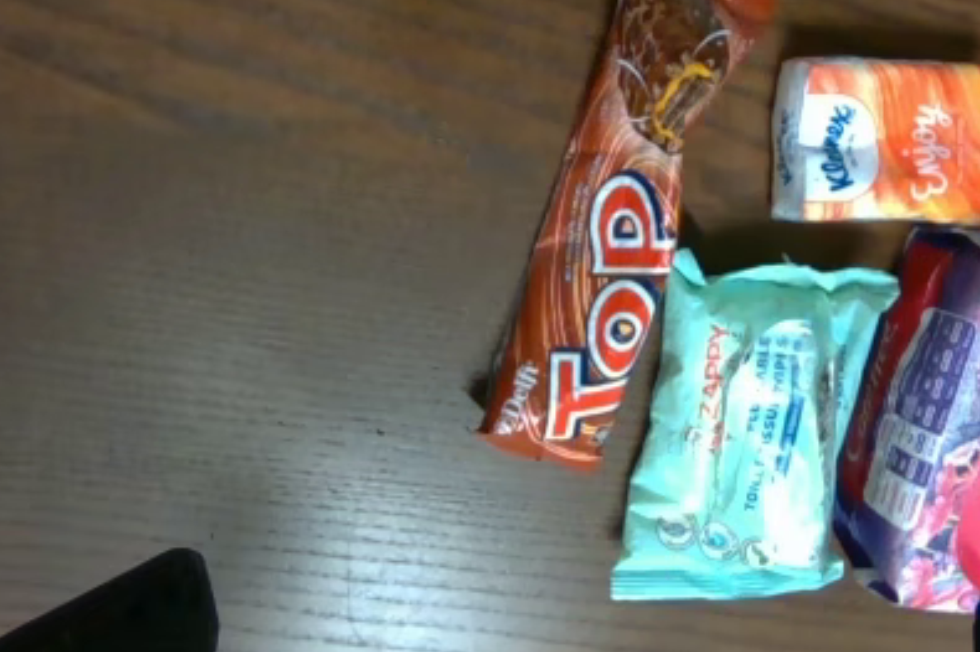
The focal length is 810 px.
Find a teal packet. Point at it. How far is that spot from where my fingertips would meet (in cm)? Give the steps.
Where the fingertips would meet: pixel (582, 599), depth ≈ 9.5 cm
Teal packet: pixel (770, 326), depth ≈ 25.8 cm
Forward = object depth - fingertip depth = 25.8 - 9.5 = 16.3 cm
Right of the fingertips ≈ 5.9 cm
Down from the fingertips ≈ -3.0 cm
Total distance = √(forward² + right² + down²) = √(16.3² + 5.9² + (-3.0)²) = 17.6 cm
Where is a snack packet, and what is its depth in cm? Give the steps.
Pixel: (693, 16)
Edges: (561, 171), (677, 210)
Span in the image = √((677 - 561)² + (210 - 171)²) = 122 px
Actual span ≈ 3.9 cm
Distance from the camera = focal length · actual span / span in the image = 810 · 3.9 / 122 = 25.9 cm
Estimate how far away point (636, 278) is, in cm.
25.5
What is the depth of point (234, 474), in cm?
26.8
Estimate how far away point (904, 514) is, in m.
0.26
